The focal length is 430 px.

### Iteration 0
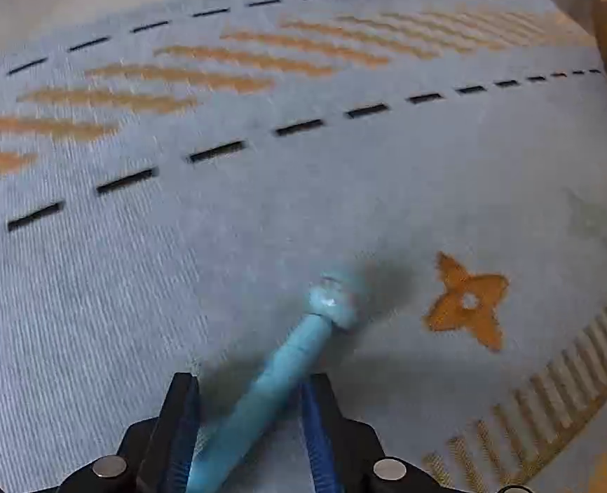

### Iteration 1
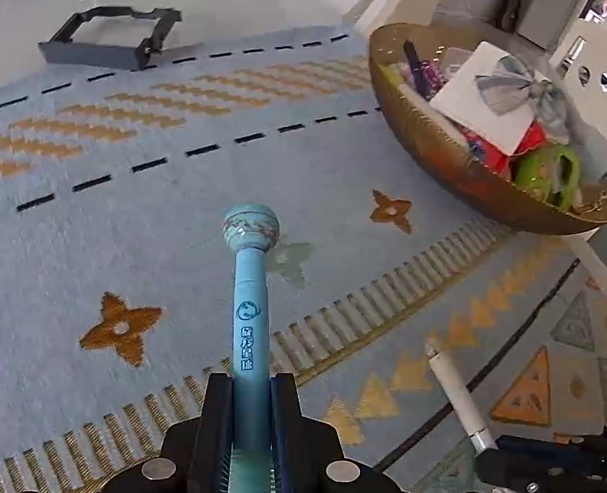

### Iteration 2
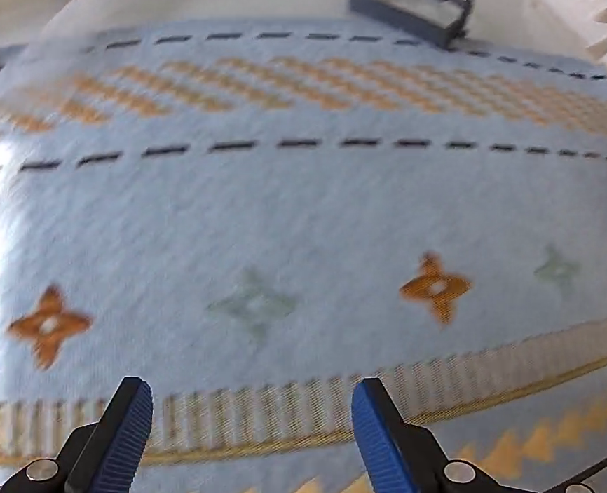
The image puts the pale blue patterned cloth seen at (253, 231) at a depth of 224 mm.
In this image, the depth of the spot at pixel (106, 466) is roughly 71 mm.
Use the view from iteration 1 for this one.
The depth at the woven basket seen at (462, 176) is 274 mm.
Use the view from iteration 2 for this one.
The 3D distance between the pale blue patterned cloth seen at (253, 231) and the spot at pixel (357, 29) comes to 237 mm.
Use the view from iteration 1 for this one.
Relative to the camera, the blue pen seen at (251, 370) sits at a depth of 116 mm.
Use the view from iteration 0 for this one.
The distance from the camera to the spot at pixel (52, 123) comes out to 177 mm.
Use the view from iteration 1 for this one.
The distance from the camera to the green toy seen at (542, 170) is 293 mm.
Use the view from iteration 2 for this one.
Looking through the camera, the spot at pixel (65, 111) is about 249 mm away.
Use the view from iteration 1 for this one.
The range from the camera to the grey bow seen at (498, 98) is 279 mm.
